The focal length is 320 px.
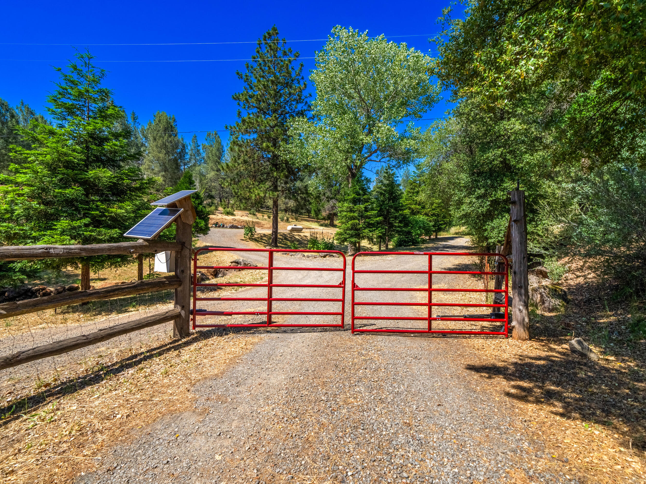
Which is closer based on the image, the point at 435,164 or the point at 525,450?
the point at 525,450

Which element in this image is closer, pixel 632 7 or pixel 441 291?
pixel 632 7

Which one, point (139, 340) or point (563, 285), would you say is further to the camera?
point (563, 285)

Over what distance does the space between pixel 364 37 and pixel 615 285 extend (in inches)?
796

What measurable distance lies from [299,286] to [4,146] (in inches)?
1970

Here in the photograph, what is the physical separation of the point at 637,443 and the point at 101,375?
632 centimetres

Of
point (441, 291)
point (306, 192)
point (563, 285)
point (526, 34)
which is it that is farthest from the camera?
point (306, 192)

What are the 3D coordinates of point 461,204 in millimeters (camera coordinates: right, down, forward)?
(6453, -1761, 14685)

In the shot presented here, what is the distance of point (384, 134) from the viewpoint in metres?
20.2

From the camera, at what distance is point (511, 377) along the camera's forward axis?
4.48 metres

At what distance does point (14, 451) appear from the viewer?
3069 mm

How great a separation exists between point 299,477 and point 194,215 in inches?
196

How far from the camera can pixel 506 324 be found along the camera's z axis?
6.17 metres

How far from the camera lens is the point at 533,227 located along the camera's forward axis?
11769 mm

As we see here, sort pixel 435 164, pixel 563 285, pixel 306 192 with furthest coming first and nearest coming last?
1. pixel 306 192
2. pixel 435 164
3. pixel 563 285

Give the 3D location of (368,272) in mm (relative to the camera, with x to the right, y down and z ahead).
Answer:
(906, 593, 6337)

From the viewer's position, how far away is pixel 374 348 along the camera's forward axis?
5485 millimetres

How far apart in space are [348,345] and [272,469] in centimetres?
304

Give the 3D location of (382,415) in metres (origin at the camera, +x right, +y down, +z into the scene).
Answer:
(0.66, 1.90, 3.49)

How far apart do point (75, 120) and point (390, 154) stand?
1817 cm

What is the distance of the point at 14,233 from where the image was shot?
997cm

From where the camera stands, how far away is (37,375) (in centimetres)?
477

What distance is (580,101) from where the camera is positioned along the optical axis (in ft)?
22.8
